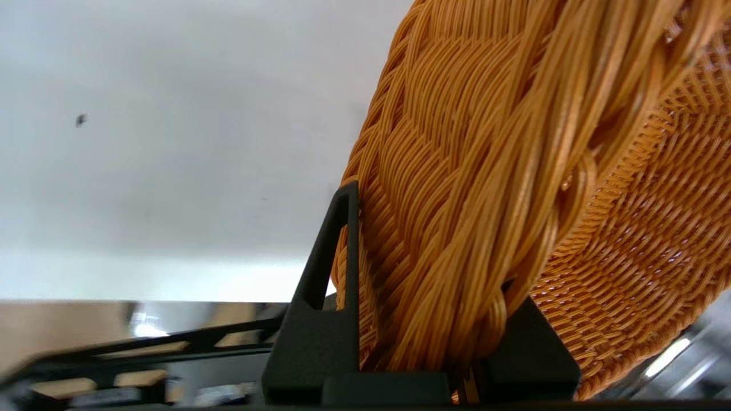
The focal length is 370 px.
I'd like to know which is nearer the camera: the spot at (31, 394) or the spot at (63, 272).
The spot at (63, 272)
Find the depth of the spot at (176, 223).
23.7 cm
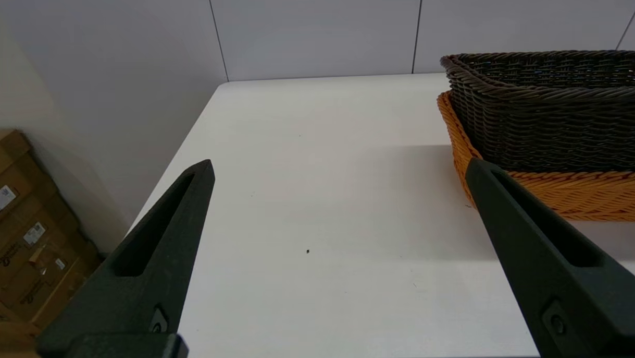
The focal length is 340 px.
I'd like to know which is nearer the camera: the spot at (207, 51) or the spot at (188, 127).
The spot at (207, 51)
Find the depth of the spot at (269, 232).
39.0 cm
